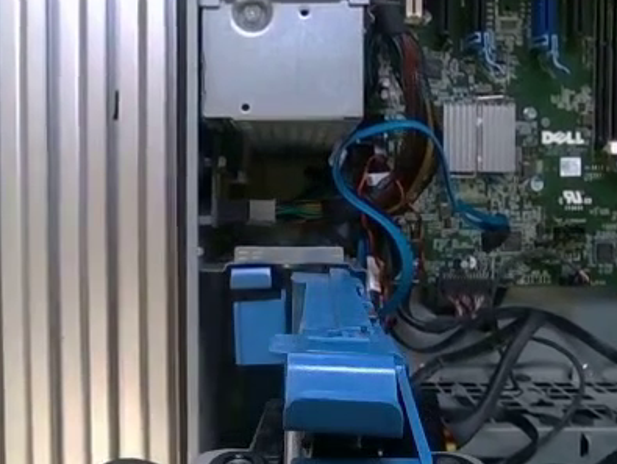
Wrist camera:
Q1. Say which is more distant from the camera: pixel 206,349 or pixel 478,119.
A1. Pixel 478,119.

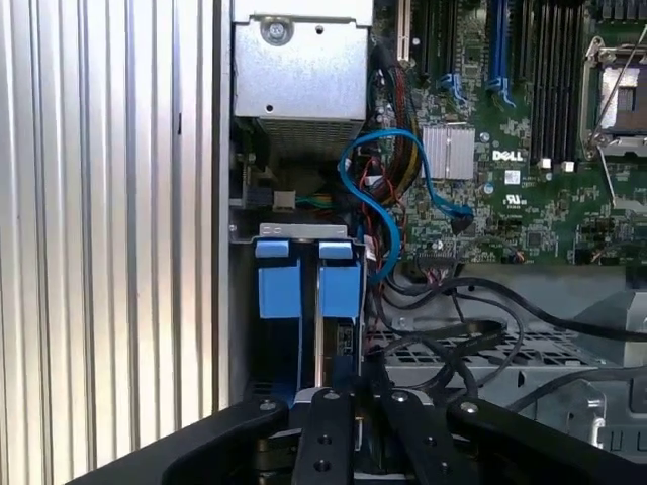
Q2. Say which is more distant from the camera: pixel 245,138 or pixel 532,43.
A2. Pixel 532,43.

